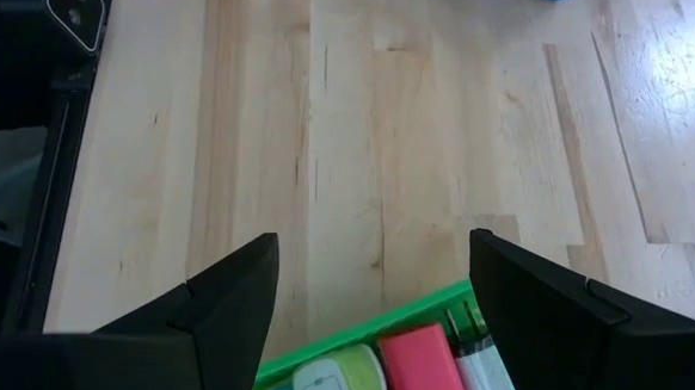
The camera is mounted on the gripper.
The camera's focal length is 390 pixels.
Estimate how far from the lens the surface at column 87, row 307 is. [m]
Around 0.216 meters.
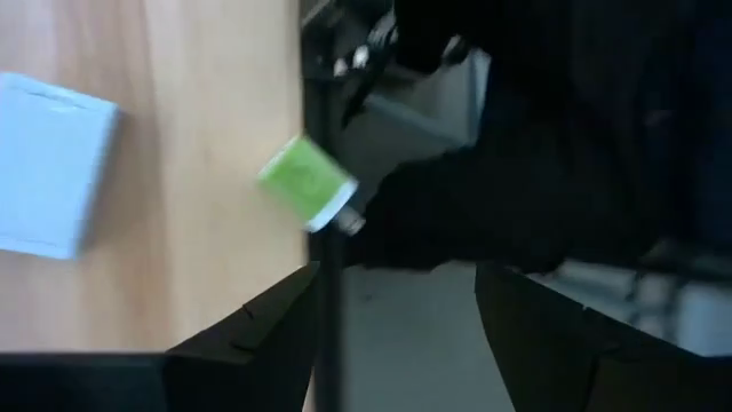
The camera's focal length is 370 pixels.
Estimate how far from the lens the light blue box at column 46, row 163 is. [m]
Around 0.129 meters.
